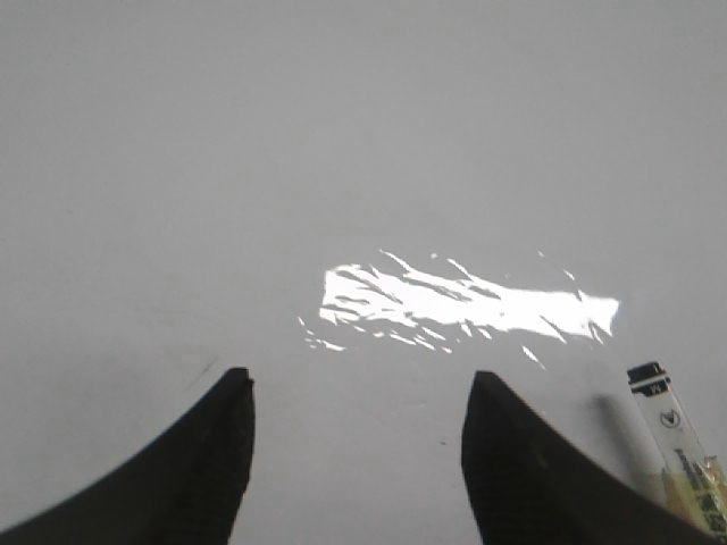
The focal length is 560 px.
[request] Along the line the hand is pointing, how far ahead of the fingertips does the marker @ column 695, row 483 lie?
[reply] 7.2 cm
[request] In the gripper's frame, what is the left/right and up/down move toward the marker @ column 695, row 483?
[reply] 12.8 cm right / 8.7 cm down
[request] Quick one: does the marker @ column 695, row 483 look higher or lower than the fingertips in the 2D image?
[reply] lower
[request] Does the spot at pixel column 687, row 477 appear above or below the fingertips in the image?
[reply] below
